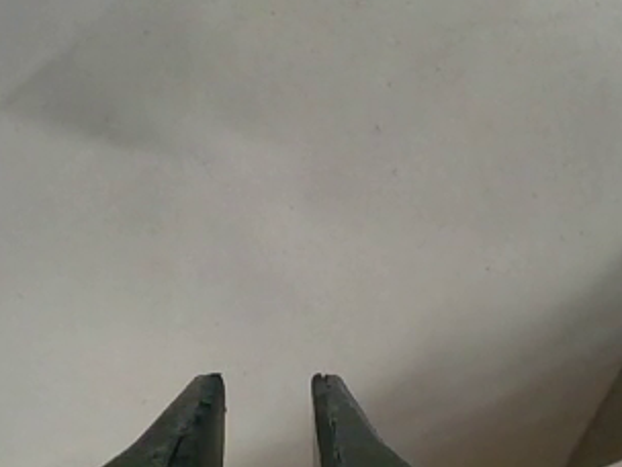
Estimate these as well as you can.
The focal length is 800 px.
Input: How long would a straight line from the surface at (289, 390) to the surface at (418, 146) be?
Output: 84 mm
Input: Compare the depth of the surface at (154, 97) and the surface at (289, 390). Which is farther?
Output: the surface at (289, 390)
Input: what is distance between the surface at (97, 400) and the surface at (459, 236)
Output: 113 mm
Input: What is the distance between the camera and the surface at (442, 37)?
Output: 176 mm
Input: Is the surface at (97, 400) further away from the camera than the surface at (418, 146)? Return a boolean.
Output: true
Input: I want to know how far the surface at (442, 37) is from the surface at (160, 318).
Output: 103 mm
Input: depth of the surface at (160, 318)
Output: 214 mm
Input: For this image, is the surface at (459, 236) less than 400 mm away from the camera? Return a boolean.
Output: true
